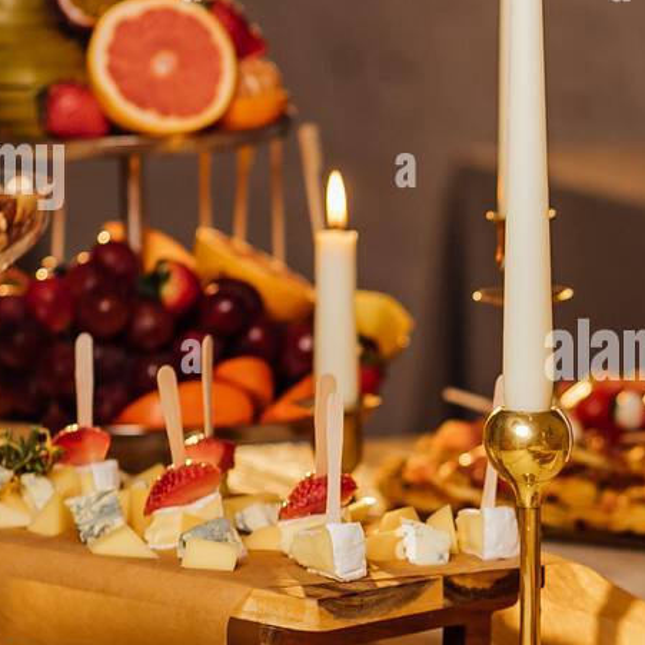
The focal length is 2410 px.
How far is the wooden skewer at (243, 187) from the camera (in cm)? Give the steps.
Edge pixels: (244, 144), (240, 241)
True size ≈ 8.6 cm
Size in pixels = sqrt((244 - 240)^2 + (241 - 144)^2) = 97 px
Distance from the camera = focal length * true size / size in pixels = 2410 * 8.6 / 97 = 213.7 cm
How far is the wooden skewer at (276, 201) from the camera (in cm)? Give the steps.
Edge pixels: (276, 137), (279, 262)
True size ≈ 10.8 cm
Size in pixels = sqrt((279 - 276)^2 + (262 - 137)^2) = 125 px
Distance from the camera = focal length * true size / size in pixels = 2410 * 10.8 / 125 = 208.2 cm
